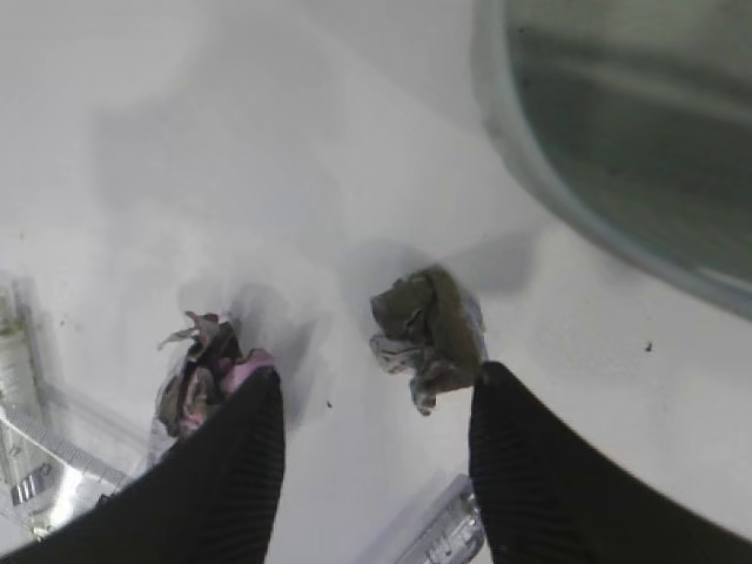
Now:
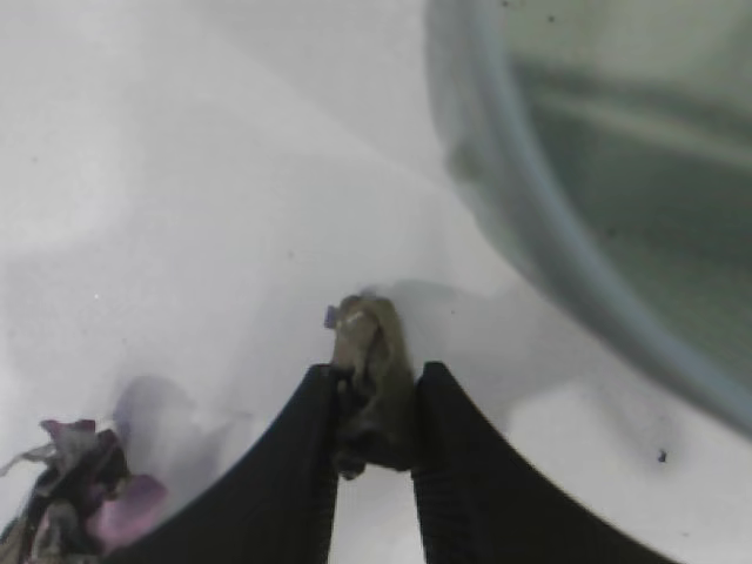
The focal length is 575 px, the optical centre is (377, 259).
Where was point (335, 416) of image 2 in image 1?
on the gripper
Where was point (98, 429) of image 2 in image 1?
[219, 321]
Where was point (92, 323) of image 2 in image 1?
[212, 244]
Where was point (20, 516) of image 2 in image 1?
[179, 374]
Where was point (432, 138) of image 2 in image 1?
[470, 97]
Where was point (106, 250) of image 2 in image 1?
[220, 189]
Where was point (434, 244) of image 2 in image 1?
[470, 182]
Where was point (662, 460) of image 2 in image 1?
[648, 349]
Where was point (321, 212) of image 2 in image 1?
[382, 157]
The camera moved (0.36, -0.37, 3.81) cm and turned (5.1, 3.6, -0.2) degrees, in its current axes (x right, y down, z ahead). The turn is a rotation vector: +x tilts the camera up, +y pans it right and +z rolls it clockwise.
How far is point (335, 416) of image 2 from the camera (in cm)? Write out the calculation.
Same point in image 1: it moves with the camera, so can't triangulate
Depth by eye ≈ 10.3 cm
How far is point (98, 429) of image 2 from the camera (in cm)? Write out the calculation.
Same point in image 1: (219, 321)
Lens distortion: small
With the camera's turn undone = (219, 321) rotated by (-5.1, -3.6, 0.2) degrees = (177, 375)
Disparity in x = 177 − 98 = 79 px
Pixels from centre = 177 − 377 = -200 px
Depth = (focal length × move right − pixels from centre × move ahead) ÷ disparity = (575 × 0.36 − (-200) × 3.81) ÷ 79 = (207 − (-762)) ÷ 79 = 969 ÷ 79 = 12.3 cm
